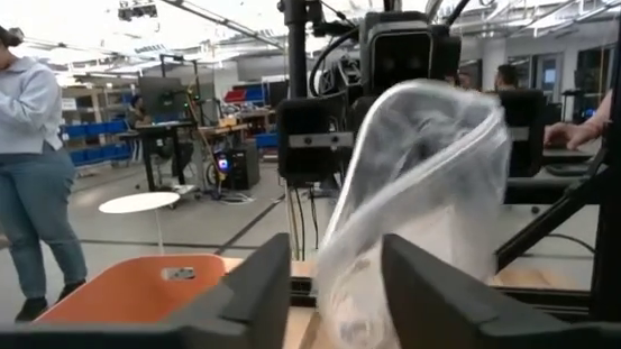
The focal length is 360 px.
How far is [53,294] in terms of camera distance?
2.294 metres

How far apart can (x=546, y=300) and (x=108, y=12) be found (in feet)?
18.676

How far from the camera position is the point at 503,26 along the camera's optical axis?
4.735 metres

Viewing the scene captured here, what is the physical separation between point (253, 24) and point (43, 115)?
12.781 feet

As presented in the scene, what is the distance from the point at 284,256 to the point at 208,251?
2930mm

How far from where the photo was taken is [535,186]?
0.784 metres

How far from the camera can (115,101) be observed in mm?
5094

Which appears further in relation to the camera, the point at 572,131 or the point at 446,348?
the point at 572,131

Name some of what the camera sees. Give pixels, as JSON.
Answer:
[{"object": "wrapper", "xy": [413, 204]}]

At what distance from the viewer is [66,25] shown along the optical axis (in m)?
4.636

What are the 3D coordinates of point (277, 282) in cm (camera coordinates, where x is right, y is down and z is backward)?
(-0.7, 2.3, -7.8)

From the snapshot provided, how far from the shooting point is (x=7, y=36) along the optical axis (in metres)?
1.728

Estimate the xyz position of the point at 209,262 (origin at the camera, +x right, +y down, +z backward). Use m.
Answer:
(-0.159, 0.138, -0.564)

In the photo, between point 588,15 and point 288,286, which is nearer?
point 288,286

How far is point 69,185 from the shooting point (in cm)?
200.9

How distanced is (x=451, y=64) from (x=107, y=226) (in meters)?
3.999

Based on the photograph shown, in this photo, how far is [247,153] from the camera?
455.9 centimetres

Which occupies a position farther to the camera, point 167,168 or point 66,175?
point 167,168
